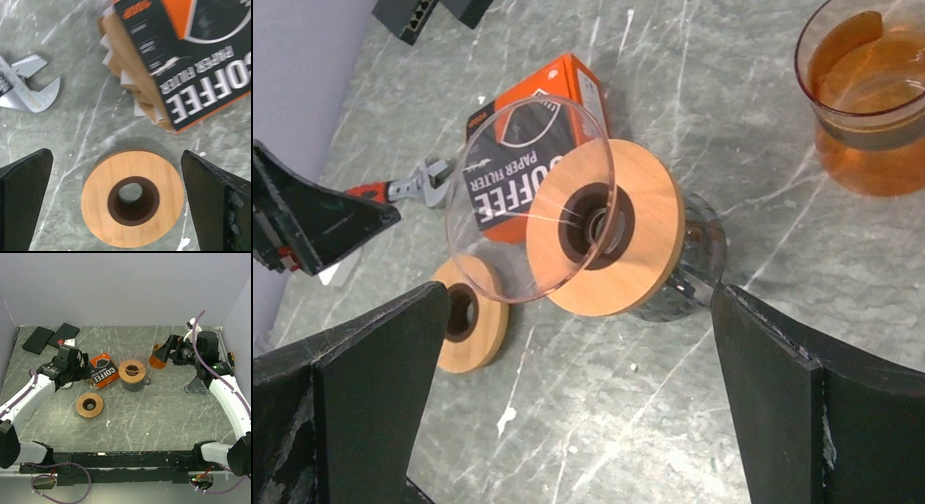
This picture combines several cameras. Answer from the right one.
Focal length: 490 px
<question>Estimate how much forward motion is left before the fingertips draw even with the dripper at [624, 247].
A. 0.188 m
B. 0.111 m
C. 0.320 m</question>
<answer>B.</answer>
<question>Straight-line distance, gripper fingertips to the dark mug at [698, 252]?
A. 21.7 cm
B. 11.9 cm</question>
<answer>A.</answer>
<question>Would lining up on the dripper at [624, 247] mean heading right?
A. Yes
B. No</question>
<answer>A.</answer>
